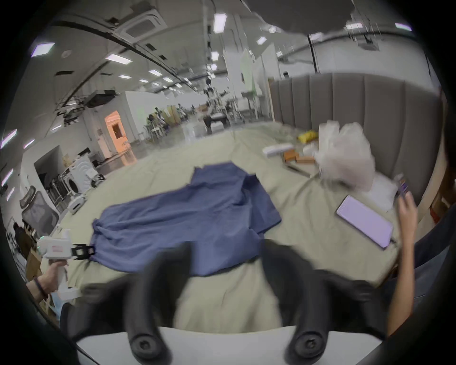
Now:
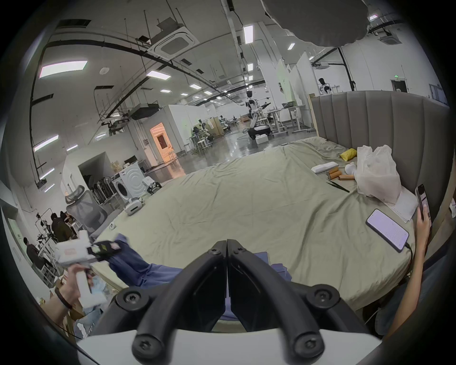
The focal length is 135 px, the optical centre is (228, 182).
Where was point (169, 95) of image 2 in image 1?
[128, 81]
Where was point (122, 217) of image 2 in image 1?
[67, 217]
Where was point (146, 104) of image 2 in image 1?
[103, 91]
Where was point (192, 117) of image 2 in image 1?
[149, 105]
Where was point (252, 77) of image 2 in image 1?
[216, 67]
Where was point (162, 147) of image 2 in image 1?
[117, 137]
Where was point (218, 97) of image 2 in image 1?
[178, 84]
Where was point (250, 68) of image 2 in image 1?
[215, 58]
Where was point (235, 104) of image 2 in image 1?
[195, 93]
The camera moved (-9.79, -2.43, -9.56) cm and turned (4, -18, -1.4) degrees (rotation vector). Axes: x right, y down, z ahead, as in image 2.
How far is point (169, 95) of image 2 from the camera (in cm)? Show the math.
In image 1: (128, 81)
Lens distortion: too large to triangulate
Estimated depth ≈ 632.7 cm
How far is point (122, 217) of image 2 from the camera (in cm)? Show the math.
In image 1: (67, 217)
Lens distortion: too large to triangulate
Estimated depth ≈ 97.8 cm
